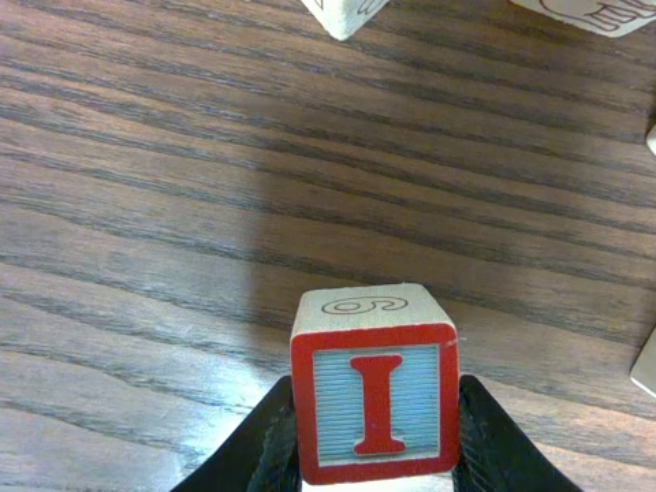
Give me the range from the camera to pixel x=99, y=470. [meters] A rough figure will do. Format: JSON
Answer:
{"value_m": 0.12}
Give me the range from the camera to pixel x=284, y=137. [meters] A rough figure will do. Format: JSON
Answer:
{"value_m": 0.10}
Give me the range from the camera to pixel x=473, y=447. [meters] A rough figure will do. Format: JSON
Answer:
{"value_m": 0.07}
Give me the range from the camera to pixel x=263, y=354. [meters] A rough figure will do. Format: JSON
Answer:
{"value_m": 0.11}
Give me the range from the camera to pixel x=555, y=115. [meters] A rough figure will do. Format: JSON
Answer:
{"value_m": 0.10}
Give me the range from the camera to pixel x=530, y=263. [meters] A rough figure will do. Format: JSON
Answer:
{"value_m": 0.11}
